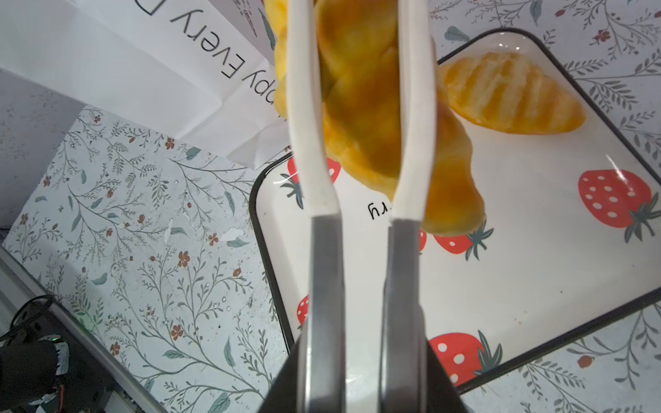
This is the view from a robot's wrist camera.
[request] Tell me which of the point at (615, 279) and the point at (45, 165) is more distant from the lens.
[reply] The point at (45, 165)
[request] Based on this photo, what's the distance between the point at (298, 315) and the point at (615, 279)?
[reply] Approx. 28.4 centimetres
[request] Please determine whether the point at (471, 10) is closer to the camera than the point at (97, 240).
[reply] Yes
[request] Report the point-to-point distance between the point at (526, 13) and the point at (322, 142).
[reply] Approx. 36.0 centimetres
